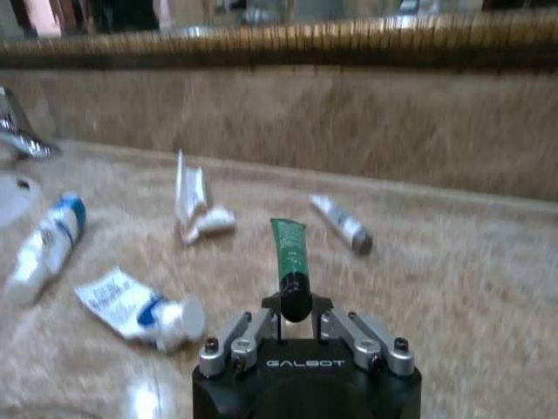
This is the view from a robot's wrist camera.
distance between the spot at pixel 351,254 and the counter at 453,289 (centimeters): 10.7
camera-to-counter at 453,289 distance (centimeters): 28.7
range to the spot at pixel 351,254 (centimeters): 33.7
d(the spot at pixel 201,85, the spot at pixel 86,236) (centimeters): 26.1
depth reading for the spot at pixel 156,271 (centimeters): 33.7
